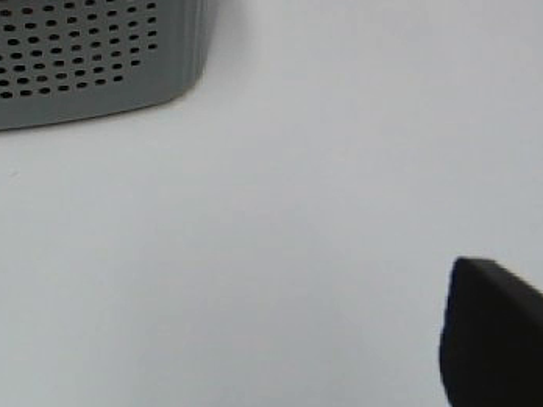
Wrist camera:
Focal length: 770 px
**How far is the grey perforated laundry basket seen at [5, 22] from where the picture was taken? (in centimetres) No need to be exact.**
37

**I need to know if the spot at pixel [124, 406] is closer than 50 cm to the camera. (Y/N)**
Y

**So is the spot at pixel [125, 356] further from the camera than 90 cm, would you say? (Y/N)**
N

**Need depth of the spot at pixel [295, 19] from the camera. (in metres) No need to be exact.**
0.53

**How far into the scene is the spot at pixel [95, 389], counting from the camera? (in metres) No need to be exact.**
0.38

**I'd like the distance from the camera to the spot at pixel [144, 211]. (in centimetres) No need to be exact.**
44

